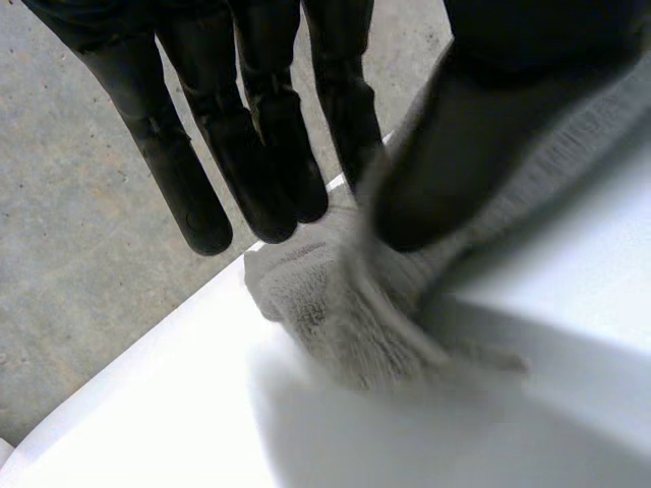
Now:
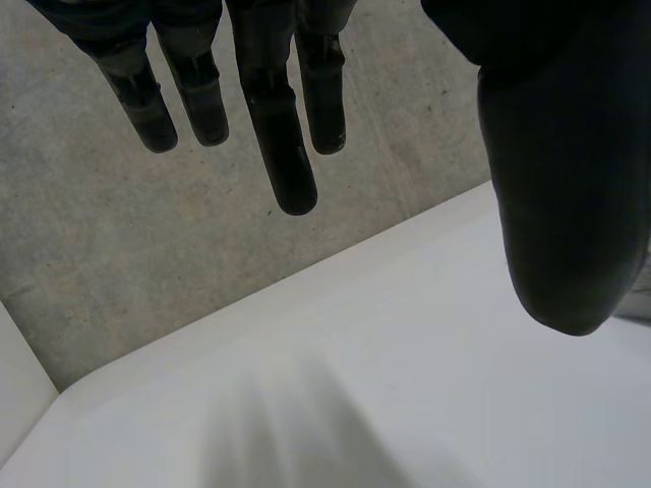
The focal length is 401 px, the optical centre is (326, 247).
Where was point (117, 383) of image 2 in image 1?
[73, 419]
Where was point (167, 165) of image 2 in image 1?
[67, 158]
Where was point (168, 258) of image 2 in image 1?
[101, 265]
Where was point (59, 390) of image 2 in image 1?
[14, 445]
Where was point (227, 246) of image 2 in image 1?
[166, 235]
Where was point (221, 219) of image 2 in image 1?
[150, 206]
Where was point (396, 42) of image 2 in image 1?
out of view
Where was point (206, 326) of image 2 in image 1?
[165, 328]
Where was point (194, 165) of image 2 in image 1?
[101, 151]
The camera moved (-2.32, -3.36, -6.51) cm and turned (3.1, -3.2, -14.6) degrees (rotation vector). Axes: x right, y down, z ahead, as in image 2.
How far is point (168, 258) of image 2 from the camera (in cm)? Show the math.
Same point in image 1: (101, 265)
Lens distortion: small
Without the rotation = (101, 265) rotated by (-3.1, 3.2, 14.6) degrees = (129, 233)
Disparity in x = 129 - 168 = -39 px
Pixels from centre = 129 - 326 = -197 px
Depth = (focal length × move right - pixels from centre × move ahead) / disparity = (401 × (-2.32) - (-197) × (-6.51)) / (-39) = (-930.32 - 1282.47) / (-39) = -2212.79 / (-39) = 56.7 cm
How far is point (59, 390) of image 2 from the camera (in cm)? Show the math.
Same point in image 1: (14, 445)
Lens distortion: small
Without the rotation = (14, 445) rotated by (-3.1, 3.2, 14.6) degrees = (1, 381)
Disparity in x = 1 - 59 = -58 px
Pixels from centre = 1 - 326 = -325 px
Depth = (focal length × move right - pixels from centre × move ahead) / disparity = (401 × (-2.32) - (-325) × (-6.51)) / (-58) = (-930.32 - 2115.75) / (-58) = -3046.07 / (-58) = 52.5 cm
